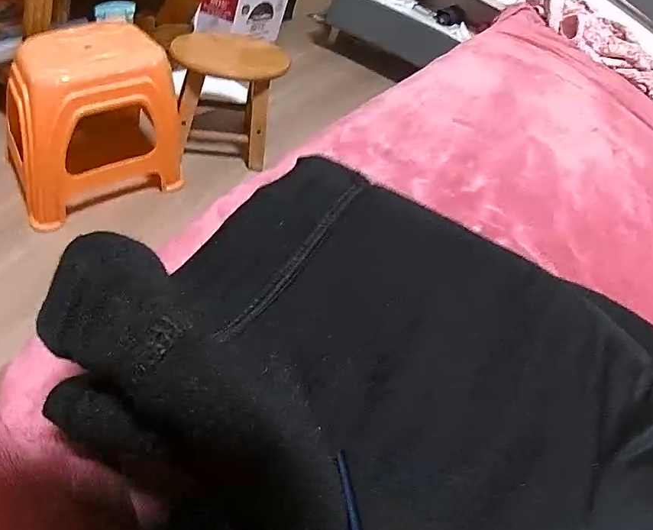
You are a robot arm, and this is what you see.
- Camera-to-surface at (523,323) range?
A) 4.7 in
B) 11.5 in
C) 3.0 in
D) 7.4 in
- D) 7.4 in
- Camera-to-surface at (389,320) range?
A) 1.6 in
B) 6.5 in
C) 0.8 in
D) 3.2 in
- B) 6.5 in
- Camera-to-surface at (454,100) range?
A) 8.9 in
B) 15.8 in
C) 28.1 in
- B) 15.8 in
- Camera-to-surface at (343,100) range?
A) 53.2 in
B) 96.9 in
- A) 53.2 in
